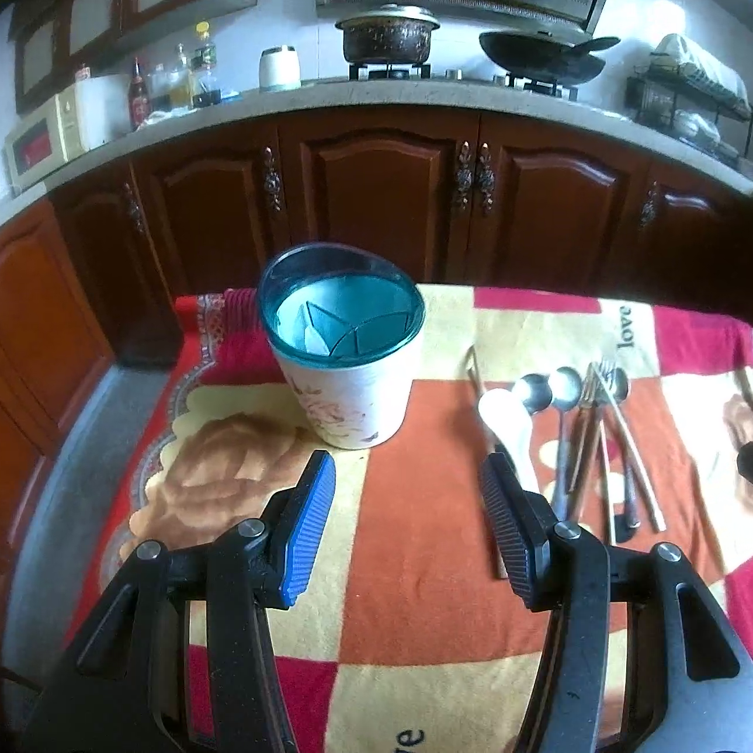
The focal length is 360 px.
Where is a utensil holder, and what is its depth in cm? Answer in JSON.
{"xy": [348, 362], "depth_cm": 22.3}
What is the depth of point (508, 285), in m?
0.821
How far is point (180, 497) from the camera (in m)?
0.265
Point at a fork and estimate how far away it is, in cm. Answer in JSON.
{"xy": [606, 370], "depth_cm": 37.2}
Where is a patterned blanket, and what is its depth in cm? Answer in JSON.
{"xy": [430, 555], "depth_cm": 24.4}
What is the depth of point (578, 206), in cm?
66.2
